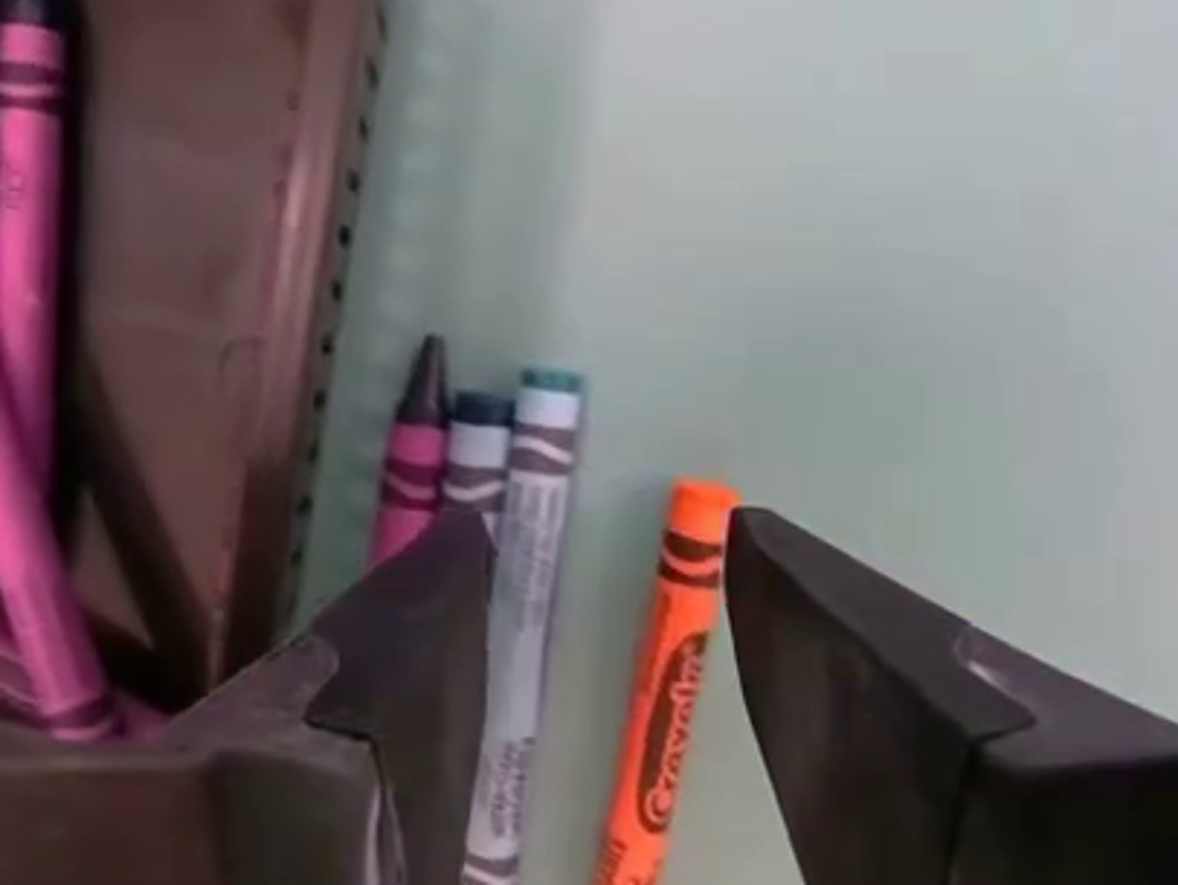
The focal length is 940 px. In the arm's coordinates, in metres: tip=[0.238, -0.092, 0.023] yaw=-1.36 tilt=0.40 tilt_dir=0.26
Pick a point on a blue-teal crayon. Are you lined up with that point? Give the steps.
Blue-teal crayon: pixel (517, 584)
Spot straight below the gripper: (595, 536)
Offset right in the picture ≈ -0.010 m
Offset up in the picture ≈ -0.006 m
Picture right, in the arm's axes = (cos(yaw), sin(yaw)) = (cos(-1.36), sin(-1.36)) = (0.209, -0.978)
Picture up, in the arm's axes = (-sin(yaw), cos(yaw)) = (0.978, 0.209)
Move = offset right × picture right + offset up × picture up = -0.010 × (0.209, -0.978) + (-0.006) × (0.978, 0.209) = (-0.008, 0.009) m
Goal = tip + move = (0.238, -0.092) + (-0.008, 0.009) = (0.230, -0.083) m
Length of the move = √((-0.008)² + 0.009²) = 0.012 m
Lined up (within 0.02 m)? 0.012 < 0.02, so yes
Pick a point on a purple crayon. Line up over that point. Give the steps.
Purple crayon: pixel (416, 454)
Spot straight below the gripper: (595, 536)
Offset right in the picture ≈ -0.025 m
Offset up in the picture ≈ 0.012 m
Picture right, in the arm's axes = (cos(yaw), sin(yaw)) = (cos(-1.36), sin(-1.36)) = (0.209, -0.978)
Picture up, in the arm's axes = (-sin(yaw), cos(yaw)) = (0.978, 0.209)
Move = offset right × picture right + offset up × picture up = -0.025 × (0.209, -0.978) + 0.012 × (0.978, 0.209) = (0.007, 0.027) m
Goal = tip + move = (0.238, -0.092) + (0.007, 0.027) = (0.245, -0.065) m
Length of the move = √(0.007² + 0.027²) = 0.028 m
Lined up before moving (within 0.02 m)? 0.028 ≥ 0.02, so no
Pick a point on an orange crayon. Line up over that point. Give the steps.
Orange crayon: pixel (654, 697)
Spot straight below the gripper: (595, 536)
Offset right in the picture ≈ 0.008 m
Offset up in the picture ≈ -0.021 m
Picture right, in the arm's axes = (cos(yaw), sin(yaw)) = (cos(-1.36), sin(-1.36)) = (0.209, -0.978)
Picture up, in the arm's axes = (-sin(yaw), cos(yaw)) = (0.978, 0.209)
Move = offset right × picture right + offset up × picture up = 0.008 × (0.209, -0.978) + (-0.021) × (0.978, 0.209) = (-0.019, -0.012) m
Goal = tip + move = (0.238, -0.092) + (-0.019, -0.012) = (0.219, -0.104) m
Length of the move = √((-0.019)² + (-0.012)²) = 0.022 m
Lined up before moving (within 0.02 m)? 0.022 ≥ 0.02, so no
